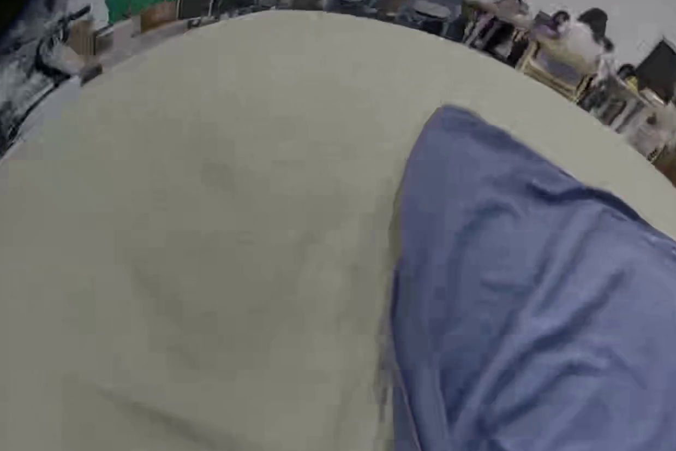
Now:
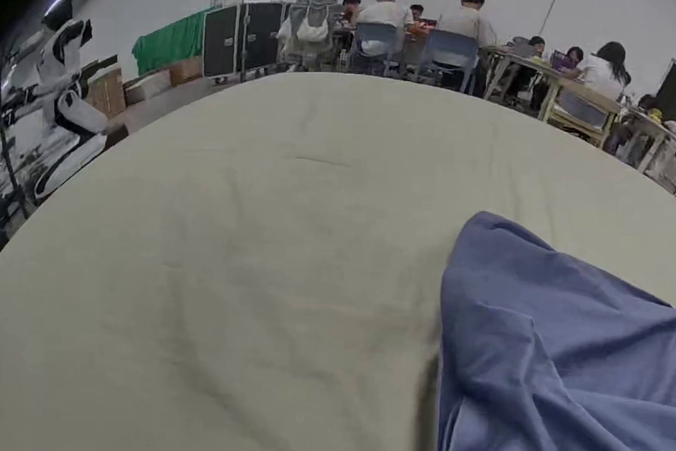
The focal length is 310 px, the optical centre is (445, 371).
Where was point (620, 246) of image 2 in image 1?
[571, 155]
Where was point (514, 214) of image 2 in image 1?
[482, 116]
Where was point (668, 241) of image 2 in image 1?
[618, 168]
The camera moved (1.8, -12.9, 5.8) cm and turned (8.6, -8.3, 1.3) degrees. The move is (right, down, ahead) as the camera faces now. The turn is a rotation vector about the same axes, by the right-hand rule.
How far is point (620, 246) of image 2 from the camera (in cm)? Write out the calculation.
In image 1: (571, 155)
Lens distortion: too large to triangulate
Estimated depth ≈ 36.9 cm
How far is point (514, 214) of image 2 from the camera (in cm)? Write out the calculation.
In image 1: (482, 116)
Lens distortion: too large to triangulate
Estimated depth ≈ 32.4 cm
